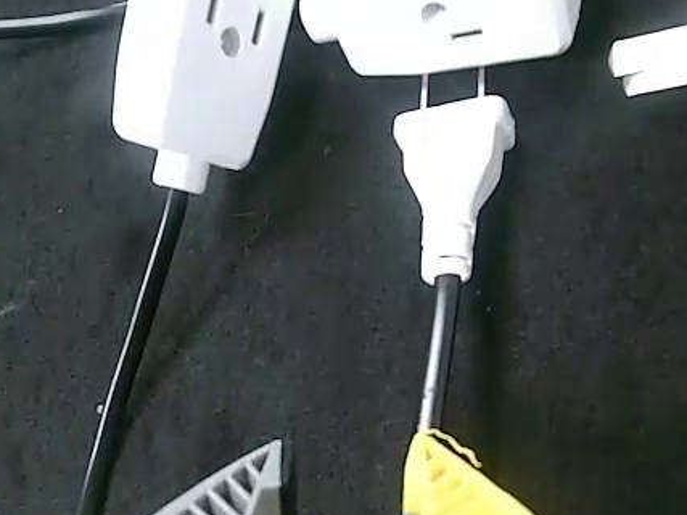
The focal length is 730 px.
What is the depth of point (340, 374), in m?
0.164
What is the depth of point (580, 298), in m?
0.149
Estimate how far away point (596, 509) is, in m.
0.139
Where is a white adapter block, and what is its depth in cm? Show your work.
Position in the image: (399, 21)
Edge pixels: (303, 22), (576, 22)
Apparent size = 576 - 303 = 273 px
True size ~ 5.8 cm
Distance from the camera = focal length * true size / apparent size = 730 * 5.8 / 273 = 15.5 cm
